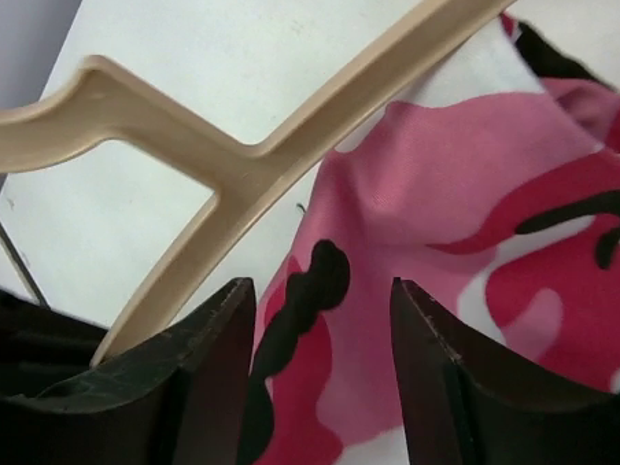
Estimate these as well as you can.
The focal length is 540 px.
Need depth of pixel [125, 320] from the camera. Answer in cm. Tell me briefly.
18.3 cm from the camera.
How far does the camera sit from pixel [498, 21]? Answer in cm. Tell me briefly.
Approximately 13.5 cm.
Which object lies further away from the lens, pixel [399, 47] or pixel [269, 236]? Answer in a sentence.
It would be pixel [269, 236].
From the camera's point of view, is pixel [338, 55] or pixel [13, 314] farther away? Answer in a sentence.
Pixel [338, 55] is farther.
Q: distance between pixel [269, 236] and pixel [399, 47]? Answer in cm. Tell me briefly.
Roughly 22.8 cm.
Is it more than 20 cm from the camera to pixel [406, 80]?
nope
Give an estimate of the distance between pixel [406, 80] and pixel [498, 21]. Answer in cm. Tell me briefly.
roughly 2.7 cm
